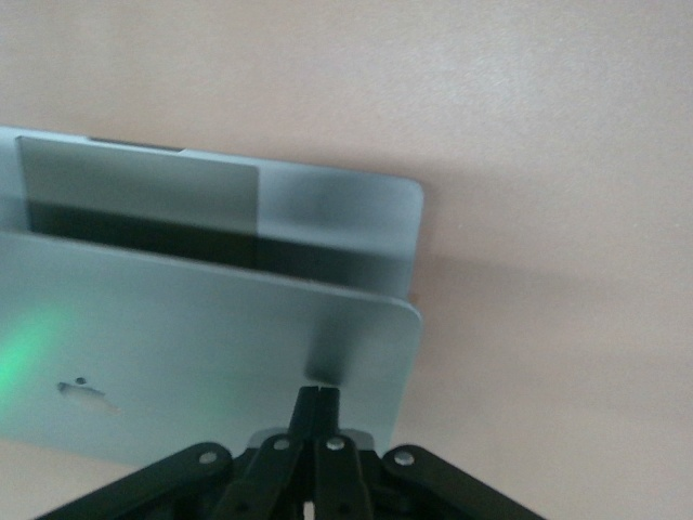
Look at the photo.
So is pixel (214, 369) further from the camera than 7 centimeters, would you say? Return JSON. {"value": true}
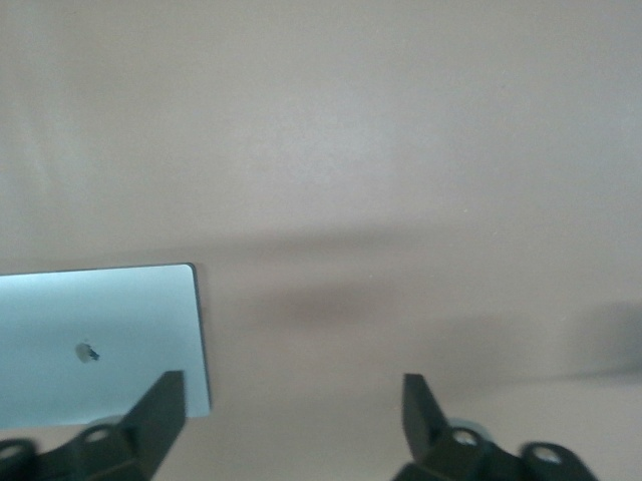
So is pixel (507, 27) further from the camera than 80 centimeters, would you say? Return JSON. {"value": false}
